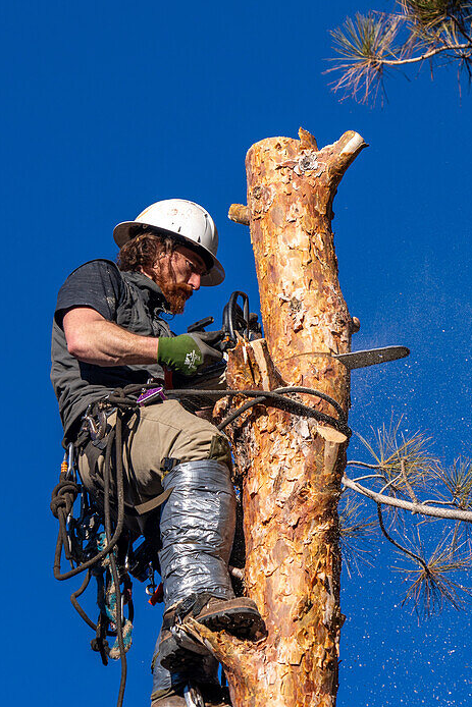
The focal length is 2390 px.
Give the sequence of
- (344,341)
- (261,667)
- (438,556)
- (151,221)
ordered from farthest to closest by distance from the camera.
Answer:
(438,556) → (151,221) → (344,341) → (261,667)

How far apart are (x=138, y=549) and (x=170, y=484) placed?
2.69 feet

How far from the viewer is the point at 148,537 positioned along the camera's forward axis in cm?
669

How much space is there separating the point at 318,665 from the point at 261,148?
6.43 feet

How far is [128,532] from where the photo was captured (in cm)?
675

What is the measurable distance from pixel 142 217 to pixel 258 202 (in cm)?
126

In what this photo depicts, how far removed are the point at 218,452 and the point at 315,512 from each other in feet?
1.89

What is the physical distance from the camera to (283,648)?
523 centimetres

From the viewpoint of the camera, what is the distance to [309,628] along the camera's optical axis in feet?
17.4

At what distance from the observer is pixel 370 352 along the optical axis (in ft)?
19.6

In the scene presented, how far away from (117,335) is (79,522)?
0.62 meters

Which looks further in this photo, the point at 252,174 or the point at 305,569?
the point at 252,174

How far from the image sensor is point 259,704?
513 centimetres

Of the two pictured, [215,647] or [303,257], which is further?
[303,257]

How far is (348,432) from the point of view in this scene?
5.84 metres

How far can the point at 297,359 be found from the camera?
6.00 m

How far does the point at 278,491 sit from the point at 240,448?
328 mm

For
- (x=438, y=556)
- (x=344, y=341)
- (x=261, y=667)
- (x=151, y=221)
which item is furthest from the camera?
(x=438, y=556)

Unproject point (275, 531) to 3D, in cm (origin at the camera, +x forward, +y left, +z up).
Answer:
(557, -9, -42)

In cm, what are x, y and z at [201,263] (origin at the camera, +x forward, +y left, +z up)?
(786, 11, 30)

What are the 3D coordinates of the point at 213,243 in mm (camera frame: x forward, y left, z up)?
(7850, 74, 360)

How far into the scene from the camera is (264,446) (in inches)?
229

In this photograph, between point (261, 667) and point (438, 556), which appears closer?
point (261, 667)
